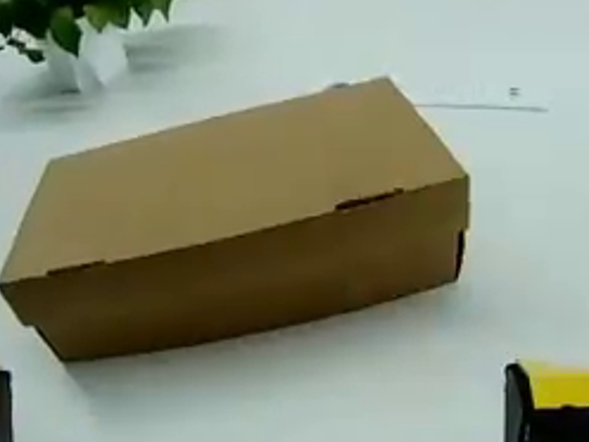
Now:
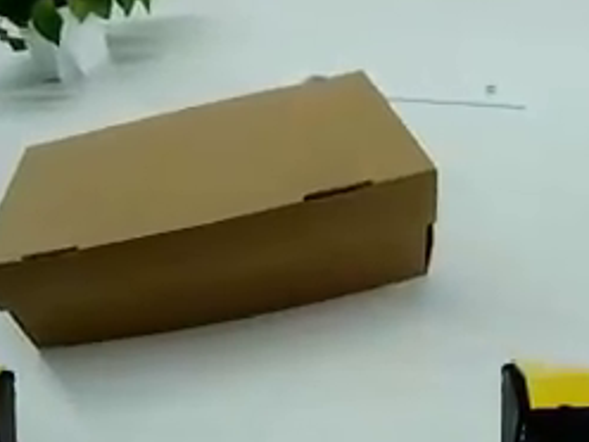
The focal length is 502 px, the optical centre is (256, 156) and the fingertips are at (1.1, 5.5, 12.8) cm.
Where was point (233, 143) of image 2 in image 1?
[260, 153]
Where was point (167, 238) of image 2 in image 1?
[194, 251]
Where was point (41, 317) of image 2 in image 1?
[66, 331]
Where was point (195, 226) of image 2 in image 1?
[223, 239]
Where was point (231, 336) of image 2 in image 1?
[257, 348]
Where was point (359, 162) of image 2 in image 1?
[389, 170]
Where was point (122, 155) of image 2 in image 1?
[146, 166]
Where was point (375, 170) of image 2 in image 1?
[405, 177]
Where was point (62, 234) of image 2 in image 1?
[88, 247]
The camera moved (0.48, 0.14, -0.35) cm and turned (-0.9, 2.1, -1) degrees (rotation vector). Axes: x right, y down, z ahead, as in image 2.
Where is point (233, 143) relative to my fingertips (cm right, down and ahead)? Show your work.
Same point in image 1: (260, 153)
Lens distortion: small
Corrected for the turn = (260, 153) rotated by (0.9, -2.1, 1) degrees = (242, 145)
Shift in x = 242 - 233 = 9 px, too small to triangulate
Depth ≈ 34.8 cm
Right of the camera = (x - centre x) × depth / focal length = (233 - 256) × 34.8 / 502 = -1.6 cm
Down from the camera = (y - centre y) × depth / focal length = (143 - 156) × 34.8 / 502 = -0.9 cm
From the fingertips = (right, down, depth) - fingertips = (-1.6, -0.9, 34.8) - (1.1, 5.5, 12.8) = (-2.7, -6.4, 22.0) cm
Between the fingers? no
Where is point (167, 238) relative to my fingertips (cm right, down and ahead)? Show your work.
Same point in image 1: (194, 251)
Lens distortion: small
Corrected for the turn = (194, 251) rotated by (0.9, -2.1, 1) degrees = (174, 242)
Shift in x = 174 - 167 = 7 px, too small to triangulate
Depth ≈ 28.3 cm
Right of the camera ≈ -5.1 cm
Down from the camera ≈ 4.8 cm
From the fingertips = (right, down, depth) - fingertips = (-5.1, 4.8, 28.3) - (1.1, 5.5, 12.8) = (-6.2, -0.7, 15.5) cm
Between the fingers? no
